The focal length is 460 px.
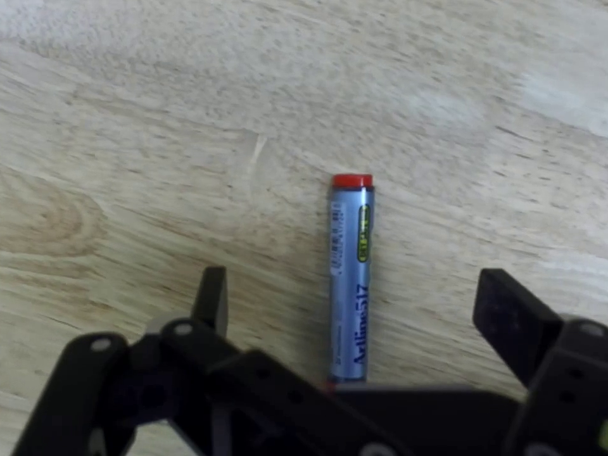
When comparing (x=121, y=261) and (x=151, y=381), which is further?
(x=121, y=261)

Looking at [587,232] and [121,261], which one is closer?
[121,261]

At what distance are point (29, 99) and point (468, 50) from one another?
0.194 meters

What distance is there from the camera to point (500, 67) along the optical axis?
0.215 meters

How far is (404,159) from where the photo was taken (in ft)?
0.706

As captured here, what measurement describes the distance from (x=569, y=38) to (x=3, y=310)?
28.3cm

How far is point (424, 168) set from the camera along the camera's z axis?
0.711 feet

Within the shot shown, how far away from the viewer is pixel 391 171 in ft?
0.706

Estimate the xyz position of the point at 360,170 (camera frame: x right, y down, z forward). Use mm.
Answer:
(25, -26, 213)

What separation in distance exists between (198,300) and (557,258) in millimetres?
178

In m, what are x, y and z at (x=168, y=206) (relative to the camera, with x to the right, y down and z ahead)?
(-0.061, -0.010, 0.206)

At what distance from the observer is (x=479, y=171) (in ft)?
0.720

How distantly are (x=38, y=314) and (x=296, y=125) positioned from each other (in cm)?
14.6

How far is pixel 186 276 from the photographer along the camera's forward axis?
8.28 inches

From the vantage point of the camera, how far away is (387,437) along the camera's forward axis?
74mm

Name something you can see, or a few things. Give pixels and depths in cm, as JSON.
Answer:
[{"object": "marker", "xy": [351, 266], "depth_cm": 19.9}]

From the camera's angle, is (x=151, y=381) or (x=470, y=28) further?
(x=470, y=28)

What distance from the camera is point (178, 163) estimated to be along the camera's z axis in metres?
0.204
